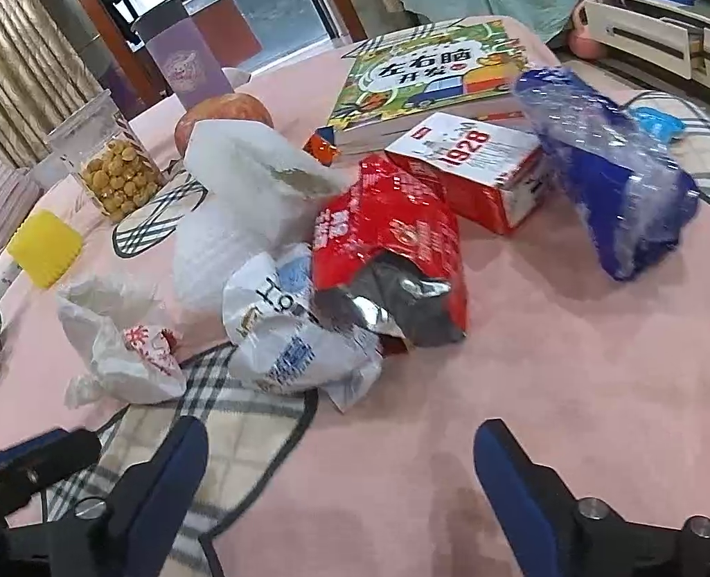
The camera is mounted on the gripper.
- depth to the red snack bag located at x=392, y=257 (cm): 14
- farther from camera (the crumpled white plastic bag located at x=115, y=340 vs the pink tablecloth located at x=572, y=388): crumpled white plastic bag
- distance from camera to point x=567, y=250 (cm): 18
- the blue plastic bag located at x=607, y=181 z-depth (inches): 5
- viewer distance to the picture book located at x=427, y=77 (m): 0.32
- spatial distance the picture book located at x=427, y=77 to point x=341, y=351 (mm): 264
